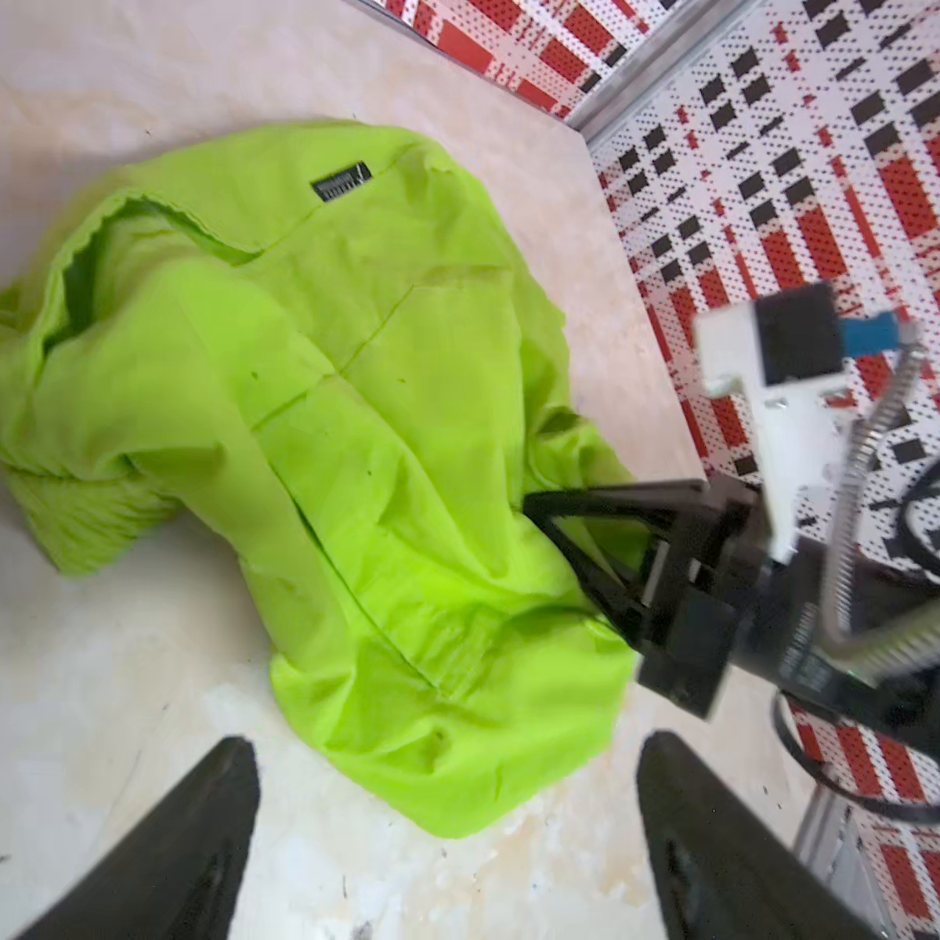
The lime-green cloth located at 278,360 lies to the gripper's left.
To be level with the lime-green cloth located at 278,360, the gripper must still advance 0.104 m.
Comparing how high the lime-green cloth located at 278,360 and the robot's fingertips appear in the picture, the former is higher.
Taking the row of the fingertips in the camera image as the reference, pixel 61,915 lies below it.
